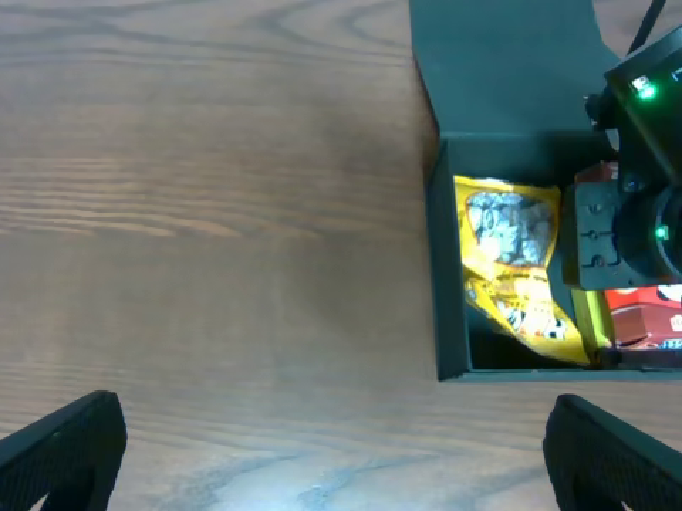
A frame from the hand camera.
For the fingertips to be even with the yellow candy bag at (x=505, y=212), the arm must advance 29 cm.
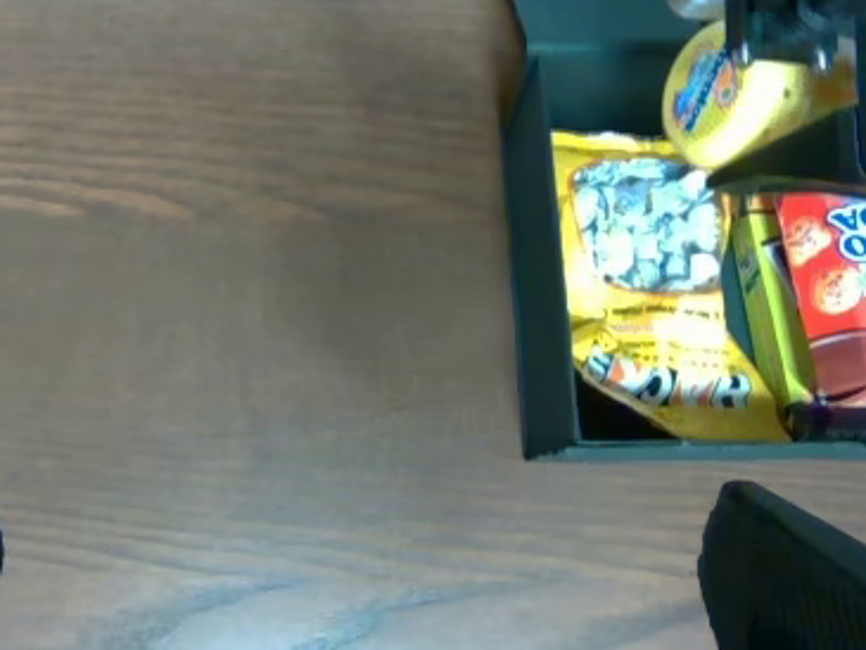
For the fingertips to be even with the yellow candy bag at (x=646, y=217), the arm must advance 28 cm.
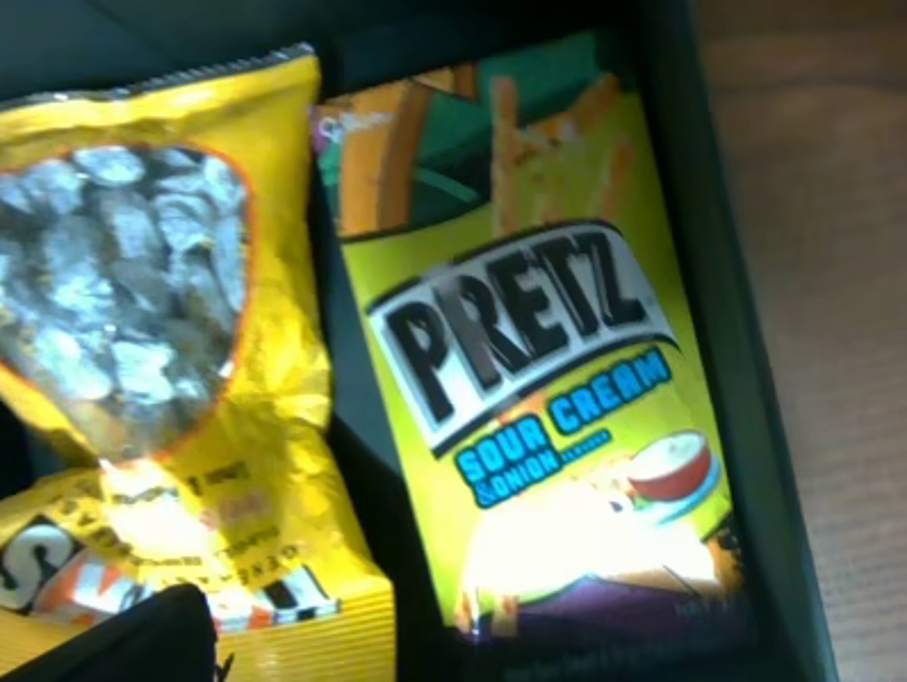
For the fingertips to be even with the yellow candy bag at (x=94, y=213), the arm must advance 10 cm.
